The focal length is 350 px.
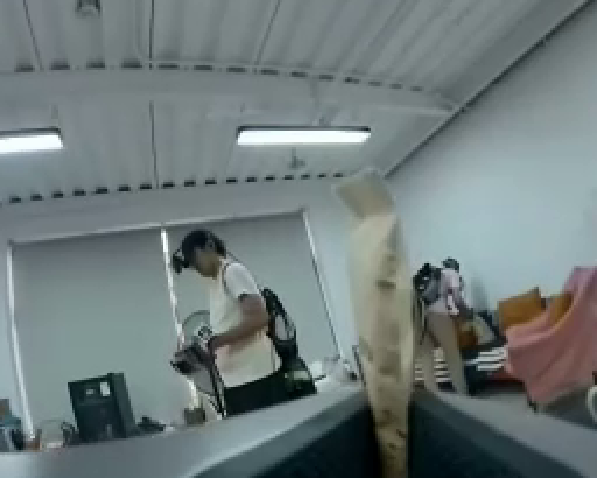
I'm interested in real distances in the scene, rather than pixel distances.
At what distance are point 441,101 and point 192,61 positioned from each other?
7.735ft

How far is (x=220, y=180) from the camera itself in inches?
169.66

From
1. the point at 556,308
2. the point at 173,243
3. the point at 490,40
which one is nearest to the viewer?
the point at 556,308

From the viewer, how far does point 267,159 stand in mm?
4052

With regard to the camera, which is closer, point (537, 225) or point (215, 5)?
point (215, 5)

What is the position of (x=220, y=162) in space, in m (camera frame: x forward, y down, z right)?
(3.892, -0.823, -0.866)

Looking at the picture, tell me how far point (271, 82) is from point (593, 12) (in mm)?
2679

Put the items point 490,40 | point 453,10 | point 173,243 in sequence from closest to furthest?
point 453,10, point 490,40, point 173,243

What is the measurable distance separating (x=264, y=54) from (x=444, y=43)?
4.872 feet

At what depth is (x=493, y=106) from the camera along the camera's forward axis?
9.544 ft

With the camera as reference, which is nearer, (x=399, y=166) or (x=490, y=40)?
(x=490, y=40)

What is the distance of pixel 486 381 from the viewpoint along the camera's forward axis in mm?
2918

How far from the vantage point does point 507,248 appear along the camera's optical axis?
299.5 cm

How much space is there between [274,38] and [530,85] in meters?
2.238

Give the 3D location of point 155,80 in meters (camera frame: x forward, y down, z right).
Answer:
(2.348, -1.061, -1.032)

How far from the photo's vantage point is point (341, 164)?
4528mm

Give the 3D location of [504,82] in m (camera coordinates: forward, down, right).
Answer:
(2.738, -1.504, 1.887)

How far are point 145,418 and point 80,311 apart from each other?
4.239ft

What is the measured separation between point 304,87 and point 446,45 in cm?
127.2

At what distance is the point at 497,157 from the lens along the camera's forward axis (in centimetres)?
295.8

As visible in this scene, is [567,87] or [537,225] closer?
[567,87]

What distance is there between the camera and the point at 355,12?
2.145m

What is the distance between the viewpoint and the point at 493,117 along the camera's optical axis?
2.928 meters
